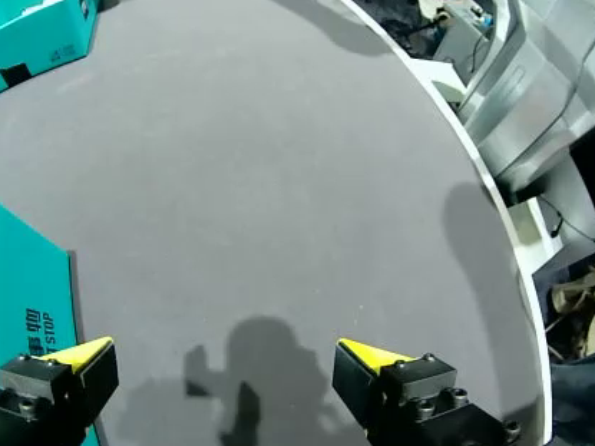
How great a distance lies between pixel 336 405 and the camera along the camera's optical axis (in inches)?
10.67

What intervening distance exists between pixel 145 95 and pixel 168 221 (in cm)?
21.7

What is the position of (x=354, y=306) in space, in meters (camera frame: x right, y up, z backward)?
(0.064, -0.089, -0.318)

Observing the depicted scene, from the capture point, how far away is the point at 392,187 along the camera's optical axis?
1.291 ft

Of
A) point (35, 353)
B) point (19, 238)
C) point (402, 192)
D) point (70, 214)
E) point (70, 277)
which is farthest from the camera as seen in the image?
point (402, 192)

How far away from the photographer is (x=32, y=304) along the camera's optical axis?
17.4cm

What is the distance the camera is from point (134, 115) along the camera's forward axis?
36.3 centimetres

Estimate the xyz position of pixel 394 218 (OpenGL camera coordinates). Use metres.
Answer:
(0.125, 0.006, -0.374)

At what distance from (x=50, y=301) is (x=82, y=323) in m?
0.051

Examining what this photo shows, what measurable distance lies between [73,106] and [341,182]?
1.369 ft

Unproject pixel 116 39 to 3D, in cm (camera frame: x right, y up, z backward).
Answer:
(-32.8, 36.8, -43.3)

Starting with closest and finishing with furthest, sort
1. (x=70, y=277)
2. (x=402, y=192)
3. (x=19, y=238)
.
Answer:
(x=19, y=238) → (x=70, y=277) → (x=402, y=192)

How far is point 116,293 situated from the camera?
26.9 cm

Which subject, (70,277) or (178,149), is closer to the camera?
(70,277)

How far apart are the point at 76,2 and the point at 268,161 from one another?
48.5 cm

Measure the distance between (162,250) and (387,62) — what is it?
1.757 feet

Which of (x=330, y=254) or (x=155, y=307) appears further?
(x=330, y=254)

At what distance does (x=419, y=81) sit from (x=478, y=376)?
1.711ft

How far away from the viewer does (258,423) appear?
0.249 meters

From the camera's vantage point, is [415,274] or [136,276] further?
[415,274]

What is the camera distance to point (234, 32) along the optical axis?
1.578ft

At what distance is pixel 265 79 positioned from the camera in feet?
1.423

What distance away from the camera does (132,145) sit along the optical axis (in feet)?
1.123
